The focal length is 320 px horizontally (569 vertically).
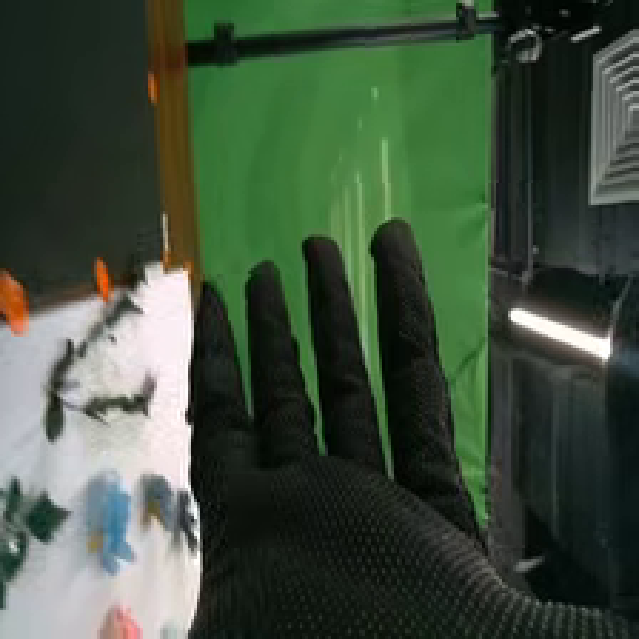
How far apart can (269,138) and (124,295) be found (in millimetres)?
1059

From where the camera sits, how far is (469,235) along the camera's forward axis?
1465 mm

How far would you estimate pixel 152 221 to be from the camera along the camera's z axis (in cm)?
35.5

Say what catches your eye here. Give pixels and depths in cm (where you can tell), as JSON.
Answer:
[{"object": "dark leafy sprig", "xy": [106, 400], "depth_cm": 26.0}, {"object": "blue flower", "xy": [106, 523], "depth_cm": 25.3}, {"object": "pink flower", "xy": [121, 623]}]

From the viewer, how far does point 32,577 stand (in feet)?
0.611

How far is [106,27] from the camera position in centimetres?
28.5

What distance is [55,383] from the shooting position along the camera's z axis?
0.686 ft

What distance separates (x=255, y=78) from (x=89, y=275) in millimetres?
1130

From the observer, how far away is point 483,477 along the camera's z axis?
1.601 m

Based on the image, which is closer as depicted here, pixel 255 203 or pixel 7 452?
pixel 7 452

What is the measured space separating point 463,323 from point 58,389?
5.033 feet

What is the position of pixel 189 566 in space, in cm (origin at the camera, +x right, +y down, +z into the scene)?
(-16.9, 17.8, 40.8)

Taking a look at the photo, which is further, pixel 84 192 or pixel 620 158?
pixel 620 158

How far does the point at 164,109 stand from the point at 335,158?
3.212 feet

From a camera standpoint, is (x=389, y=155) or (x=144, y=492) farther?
(x=389, y=155)

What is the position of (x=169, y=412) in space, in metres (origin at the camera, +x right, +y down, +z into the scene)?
(-0.179, 0.062, 0.375)

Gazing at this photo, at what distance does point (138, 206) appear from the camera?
326 mm

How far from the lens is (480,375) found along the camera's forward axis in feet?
5.176
